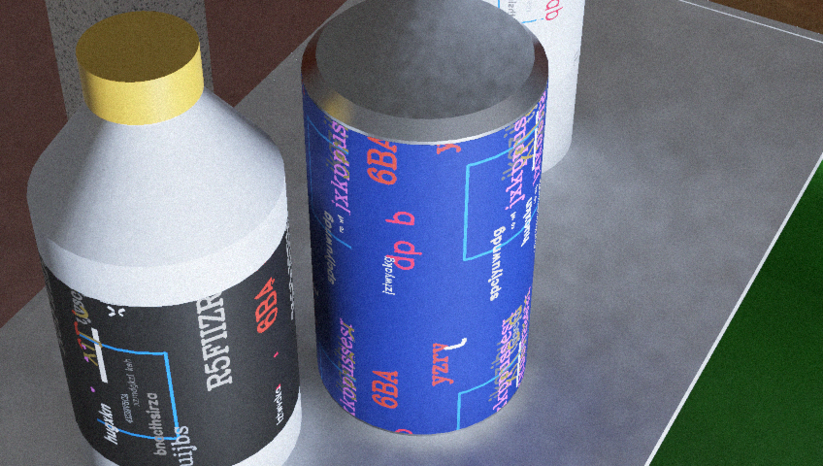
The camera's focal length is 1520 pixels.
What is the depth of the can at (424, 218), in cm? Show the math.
Actual span ≈ 6.3 cm
Opposite edges: (310, 218), (537, 218)
Span in the image = 537 - 310 = 227 px
Distance from the camera = focal length × actual span / span in the image = 1520 × 6.3 / 227 = 42.2 cm
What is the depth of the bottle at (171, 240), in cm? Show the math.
Actual span ≈ 6.5 cm
Opposite edges: (38, 250), (288, 232)
Span in the image = √((288 - 38)² + (250 - 232)²) = 251 px
Distance from the camera = focal length × actual span / span in the image = 1520 × 6.5 / 251 = 39.4 cm
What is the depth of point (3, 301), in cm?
213.4
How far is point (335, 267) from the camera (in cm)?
42.6
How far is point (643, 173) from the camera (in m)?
0.555
